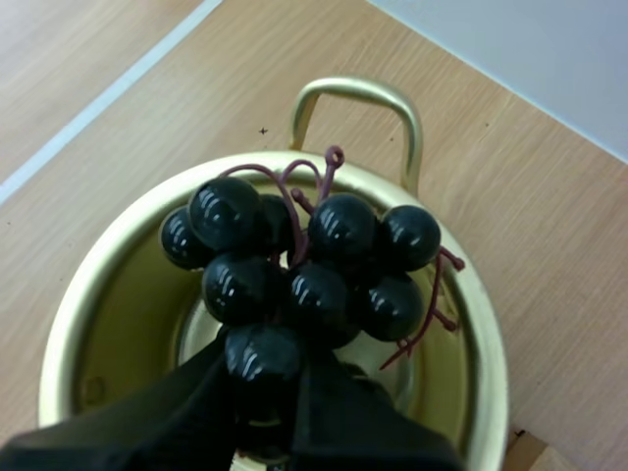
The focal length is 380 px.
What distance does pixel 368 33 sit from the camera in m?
0.25

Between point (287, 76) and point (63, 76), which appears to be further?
point (63, 76)

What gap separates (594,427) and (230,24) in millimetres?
319

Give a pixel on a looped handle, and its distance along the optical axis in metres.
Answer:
(357, 93), 0.139 metres

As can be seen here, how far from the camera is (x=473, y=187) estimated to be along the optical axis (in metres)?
0.22

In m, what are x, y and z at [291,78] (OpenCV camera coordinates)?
(-0.016, -0.104, 0.249)

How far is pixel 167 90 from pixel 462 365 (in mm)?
245

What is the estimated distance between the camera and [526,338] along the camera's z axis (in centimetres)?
19.1

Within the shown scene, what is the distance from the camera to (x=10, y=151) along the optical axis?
10.18 inches

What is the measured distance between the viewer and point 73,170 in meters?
0.25

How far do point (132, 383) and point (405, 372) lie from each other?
12.3 cm

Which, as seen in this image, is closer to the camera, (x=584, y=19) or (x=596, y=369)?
(x=596, y=369)

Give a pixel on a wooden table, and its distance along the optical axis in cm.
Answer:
(549, 215), 20.7 cm

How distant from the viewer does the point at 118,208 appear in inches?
9.35

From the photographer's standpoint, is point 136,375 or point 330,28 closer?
point 136,375

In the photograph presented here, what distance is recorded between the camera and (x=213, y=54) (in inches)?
10.29

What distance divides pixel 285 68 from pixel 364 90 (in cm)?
13.4

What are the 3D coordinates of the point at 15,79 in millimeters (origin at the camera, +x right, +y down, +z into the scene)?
(-220, -115, 276)

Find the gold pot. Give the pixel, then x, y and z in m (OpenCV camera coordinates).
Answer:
[489, 339], at (0.056, 0.033, 0.124)

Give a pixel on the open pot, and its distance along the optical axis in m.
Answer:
(94, 324), 0.150 m

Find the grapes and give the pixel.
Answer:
(306, 269)

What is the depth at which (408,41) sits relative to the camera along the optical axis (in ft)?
0.81
